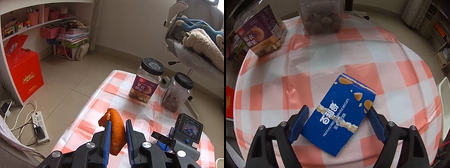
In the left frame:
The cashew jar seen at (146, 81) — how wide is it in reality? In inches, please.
3.7
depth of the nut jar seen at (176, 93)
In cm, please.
41.7
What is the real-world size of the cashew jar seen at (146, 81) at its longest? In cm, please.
18.7
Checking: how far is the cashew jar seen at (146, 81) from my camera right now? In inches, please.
16.3
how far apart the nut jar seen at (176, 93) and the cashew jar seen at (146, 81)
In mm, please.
139
